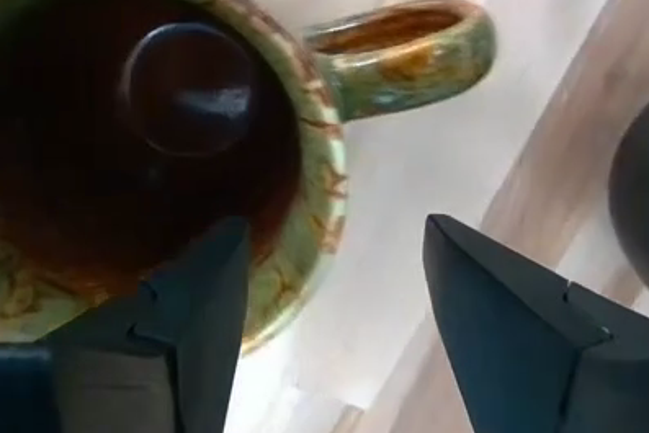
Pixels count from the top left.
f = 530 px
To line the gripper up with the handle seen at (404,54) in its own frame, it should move 14 millimetres to the right and 34 millimetres up.
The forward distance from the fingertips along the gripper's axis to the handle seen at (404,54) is 24 millimetres.
